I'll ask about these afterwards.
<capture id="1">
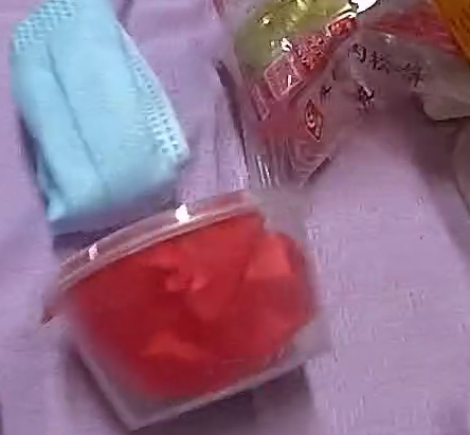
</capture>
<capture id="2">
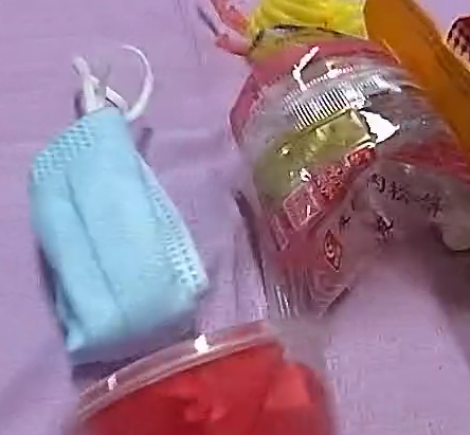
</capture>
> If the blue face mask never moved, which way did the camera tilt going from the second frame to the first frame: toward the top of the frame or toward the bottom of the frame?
Toward the bottom of the frame
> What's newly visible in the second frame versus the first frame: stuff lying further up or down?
Up
